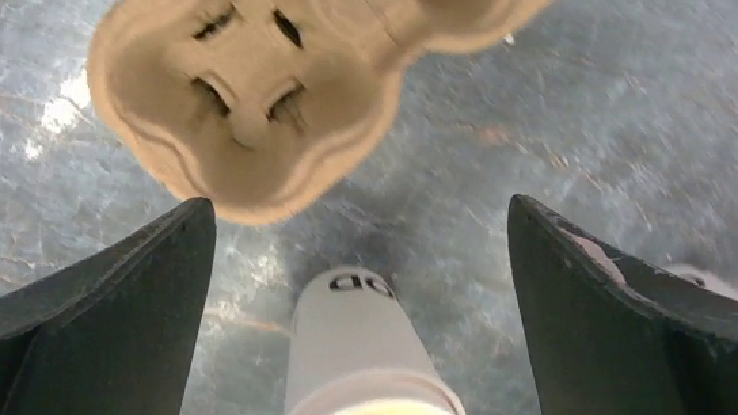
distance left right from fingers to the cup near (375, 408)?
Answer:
right: 0.5 centimeters
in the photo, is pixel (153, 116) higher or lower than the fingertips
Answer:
higher
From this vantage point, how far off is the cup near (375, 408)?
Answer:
22.6 centimeters
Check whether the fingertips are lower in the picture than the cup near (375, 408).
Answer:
no
